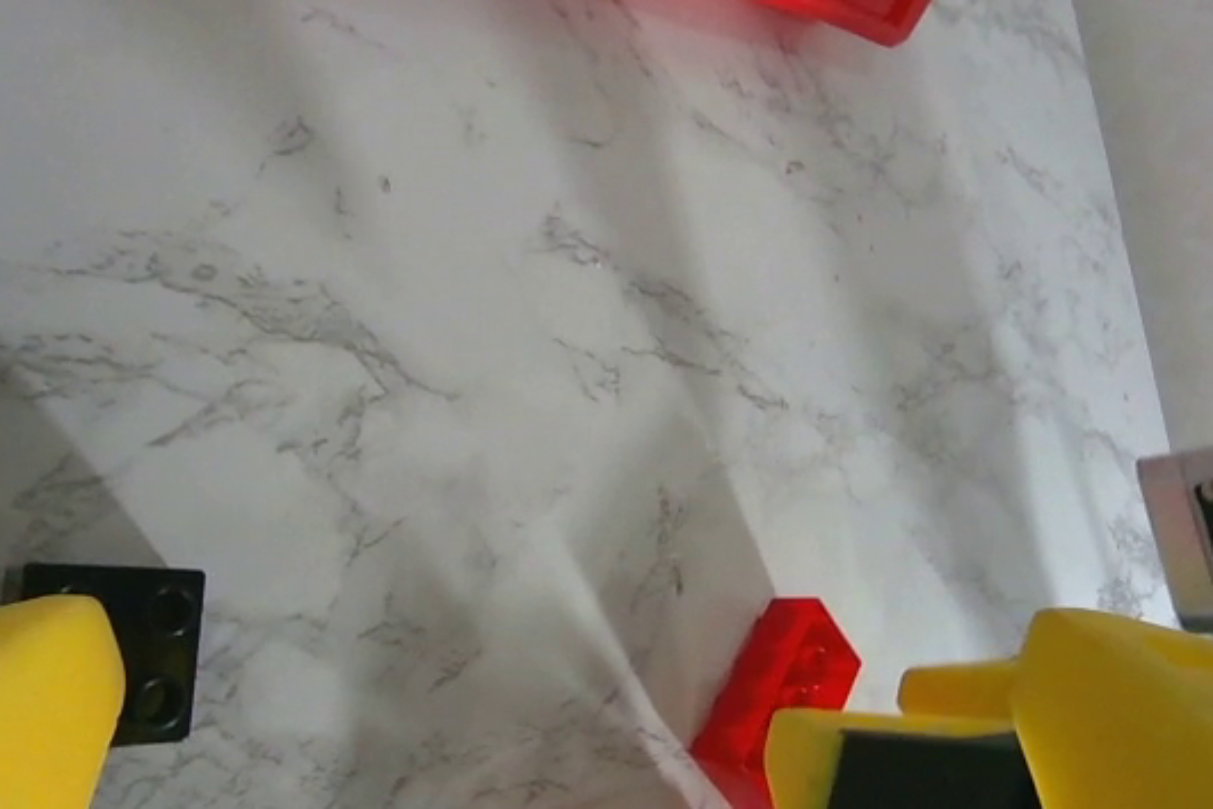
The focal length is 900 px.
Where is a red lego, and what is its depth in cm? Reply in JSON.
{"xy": [796, 661], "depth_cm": 28.3}
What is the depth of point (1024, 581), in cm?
43.6
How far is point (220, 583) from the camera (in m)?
0.19
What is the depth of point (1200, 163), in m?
0.66
